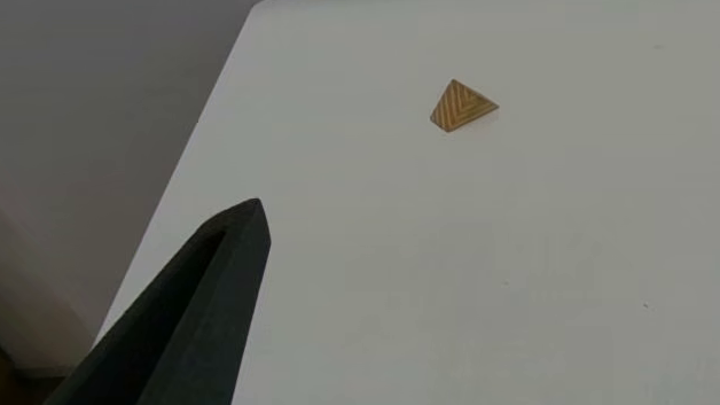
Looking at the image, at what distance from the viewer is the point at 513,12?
0.66m

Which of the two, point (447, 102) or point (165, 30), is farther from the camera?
point (165, 30)

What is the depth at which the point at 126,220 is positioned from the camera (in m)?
1.03

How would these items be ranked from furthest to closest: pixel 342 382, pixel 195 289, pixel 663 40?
pixel 663 40, pixel 342 382, pixel 195 289

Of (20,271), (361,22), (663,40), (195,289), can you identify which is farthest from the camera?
(20,271)

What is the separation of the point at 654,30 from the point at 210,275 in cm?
58.5

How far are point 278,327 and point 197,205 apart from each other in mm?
135

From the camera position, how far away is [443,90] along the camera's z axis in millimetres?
585

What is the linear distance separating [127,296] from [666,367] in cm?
31.7

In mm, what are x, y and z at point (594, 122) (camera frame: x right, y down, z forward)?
(170, -59, 520)

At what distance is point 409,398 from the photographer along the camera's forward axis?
1.233 feet

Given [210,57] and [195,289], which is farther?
[210,57]

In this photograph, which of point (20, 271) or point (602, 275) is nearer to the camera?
point (602, 275)

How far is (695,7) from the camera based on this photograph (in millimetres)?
616

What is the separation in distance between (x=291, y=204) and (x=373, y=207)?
2.20 inches

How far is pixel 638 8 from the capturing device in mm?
632

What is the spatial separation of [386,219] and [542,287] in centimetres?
11.7

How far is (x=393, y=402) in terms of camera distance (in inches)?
14.84

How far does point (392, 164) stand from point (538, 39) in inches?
7.61

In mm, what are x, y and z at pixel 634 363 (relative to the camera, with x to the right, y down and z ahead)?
(142, 83, 361)

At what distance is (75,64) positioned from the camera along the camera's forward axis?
867 mm

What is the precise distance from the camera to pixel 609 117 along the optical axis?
1.712 feet

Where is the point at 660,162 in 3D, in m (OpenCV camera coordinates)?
(0.202, -0.028, 0.474)
